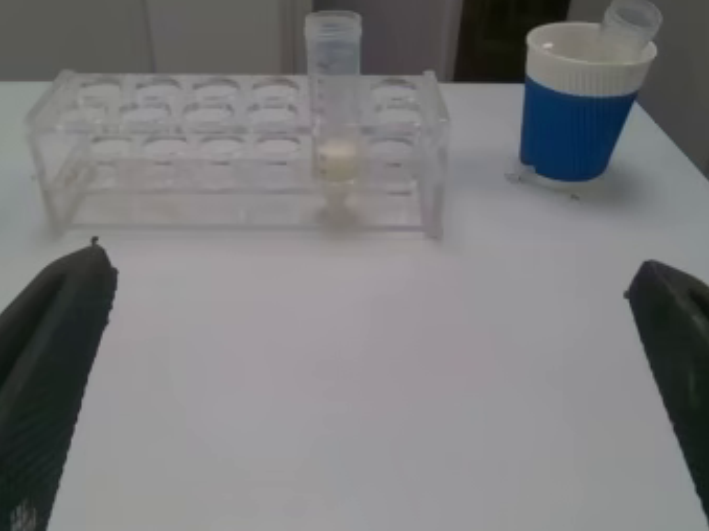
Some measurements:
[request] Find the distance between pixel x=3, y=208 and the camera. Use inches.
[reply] Its depth is about 17.0 inches.
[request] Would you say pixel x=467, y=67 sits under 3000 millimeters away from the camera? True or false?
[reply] True
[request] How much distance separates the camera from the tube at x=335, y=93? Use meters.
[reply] It's roughly 0.379 meters from the lens.
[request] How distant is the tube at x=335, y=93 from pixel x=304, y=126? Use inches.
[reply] Roughly 1.2 inches in a straight line.
